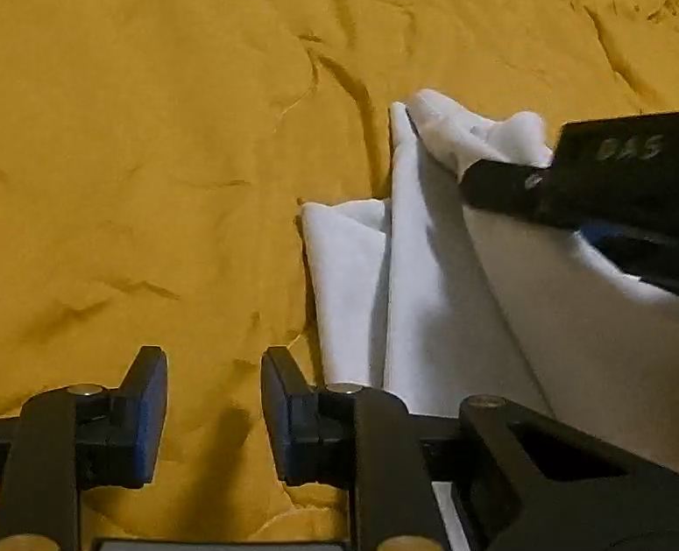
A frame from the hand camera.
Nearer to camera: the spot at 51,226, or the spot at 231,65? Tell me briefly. Closer: the spot at 51,226
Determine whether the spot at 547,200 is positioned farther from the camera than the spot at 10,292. Yep
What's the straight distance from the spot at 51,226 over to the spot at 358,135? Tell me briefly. Approximately 15.7 centimeters.
